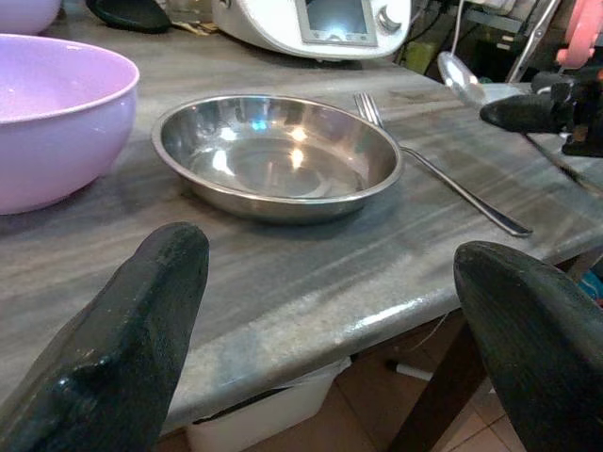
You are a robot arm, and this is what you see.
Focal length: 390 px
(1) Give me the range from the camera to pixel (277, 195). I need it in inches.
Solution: 9.6 inches
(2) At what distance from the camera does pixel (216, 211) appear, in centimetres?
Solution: 22.5 centimetres
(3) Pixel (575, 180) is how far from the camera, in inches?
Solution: 13.2 inches
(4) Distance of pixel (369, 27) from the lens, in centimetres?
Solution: 53.8 centimetres
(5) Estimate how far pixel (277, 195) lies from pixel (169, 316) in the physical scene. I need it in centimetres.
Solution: 17.4 centimetres
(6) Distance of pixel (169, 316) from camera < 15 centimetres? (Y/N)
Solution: Y
